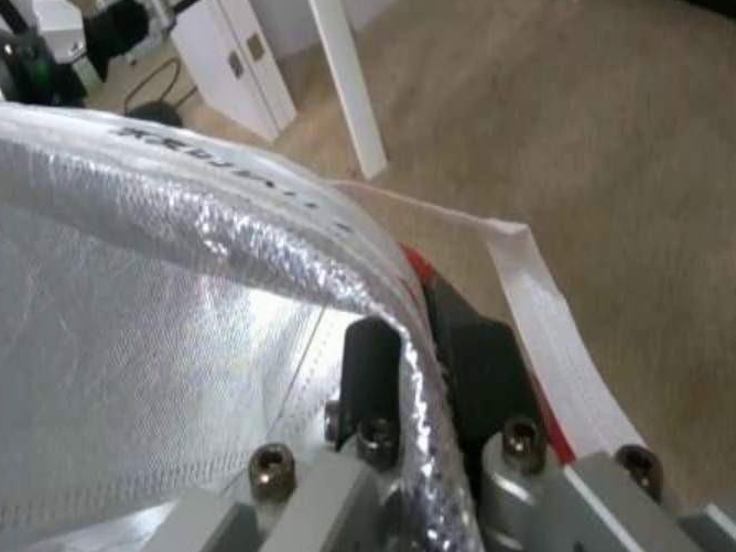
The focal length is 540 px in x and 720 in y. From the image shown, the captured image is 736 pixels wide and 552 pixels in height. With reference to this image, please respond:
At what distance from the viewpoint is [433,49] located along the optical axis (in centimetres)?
123.5

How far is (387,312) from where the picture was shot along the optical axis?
11.8 centimetres

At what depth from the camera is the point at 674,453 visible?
582 millimetres

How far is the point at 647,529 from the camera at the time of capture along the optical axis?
73mm

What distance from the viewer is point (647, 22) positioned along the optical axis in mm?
977

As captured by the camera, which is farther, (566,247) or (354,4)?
(354,4)

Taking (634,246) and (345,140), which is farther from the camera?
(345,140)

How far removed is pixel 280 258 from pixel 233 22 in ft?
3.831

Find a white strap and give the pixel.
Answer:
(549, 317)

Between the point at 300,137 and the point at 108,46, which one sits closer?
the point at 108,46

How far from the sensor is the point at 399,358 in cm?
11.2

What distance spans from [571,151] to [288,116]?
0.699 meters

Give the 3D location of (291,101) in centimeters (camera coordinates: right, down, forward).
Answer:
(-18.8, -31.8, 131.4)

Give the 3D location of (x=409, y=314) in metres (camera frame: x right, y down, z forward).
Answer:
(0.009, 0.007, 0.120)

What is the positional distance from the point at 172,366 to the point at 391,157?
0.935 m

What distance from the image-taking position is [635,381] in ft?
2.114

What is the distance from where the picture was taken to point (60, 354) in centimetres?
18.2

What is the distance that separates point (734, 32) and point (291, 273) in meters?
1.028
